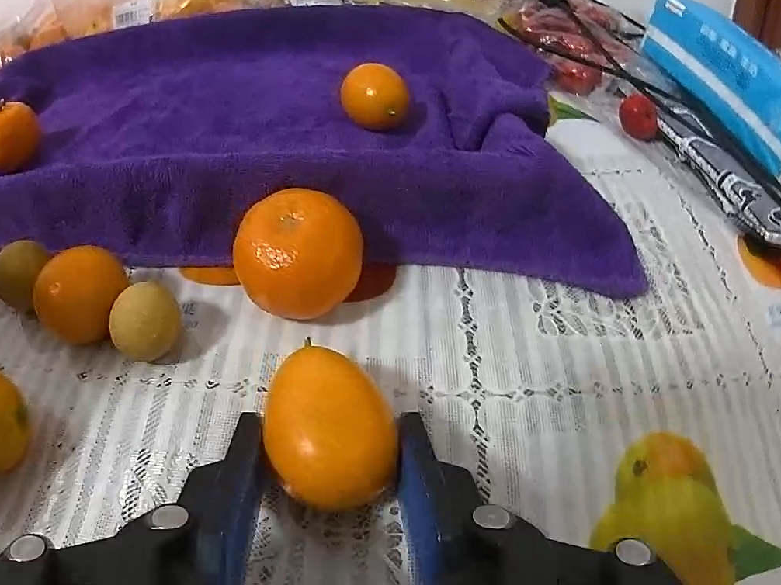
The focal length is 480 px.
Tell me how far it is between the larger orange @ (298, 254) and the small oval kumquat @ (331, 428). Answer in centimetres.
5.4 cm.
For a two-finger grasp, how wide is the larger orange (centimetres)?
4.0 cm.
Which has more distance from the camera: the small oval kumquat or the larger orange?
The larger orange.
